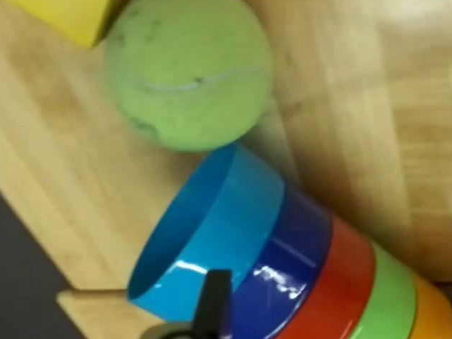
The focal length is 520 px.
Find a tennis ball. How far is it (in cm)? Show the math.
Location: (189, 65)
Edge pixels: (132, 123), (248, 7)
Apparent span = √((248 − 132)² + (123 − 7)²) = 164 px
Real span ≈ 5.9 cm
Distance from the camera = focal length × real span / apparent span = 520 × 5.9 / 164 = 18.7 cm
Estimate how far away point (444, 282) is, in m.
0.303
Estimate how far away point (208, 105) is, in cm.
18.4
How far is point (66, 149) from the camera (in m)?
0.301
